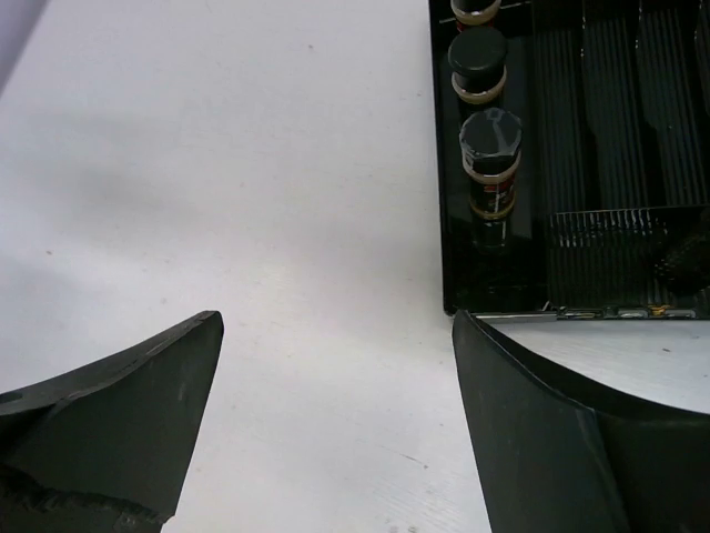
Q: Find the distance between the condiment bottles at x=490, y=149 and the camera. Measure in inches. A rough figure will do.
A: Around 11 inches
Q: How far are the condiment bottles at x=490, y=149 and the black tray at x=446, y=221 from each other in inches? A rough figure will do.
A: Around 4 inches
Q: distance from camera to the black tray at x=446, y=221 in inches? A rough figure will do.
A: Around 15 inches
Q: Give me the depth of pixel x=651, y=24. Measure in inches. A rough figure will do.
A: Around 14 inches
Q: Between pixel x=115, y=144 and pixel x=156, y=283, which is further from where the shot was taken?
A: Pixel x=115, y=144
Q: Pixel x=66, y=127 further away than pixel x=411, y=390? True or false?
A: True
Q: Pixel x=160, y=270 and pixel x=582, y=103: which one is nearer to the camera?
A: Pixel x=582, y=103
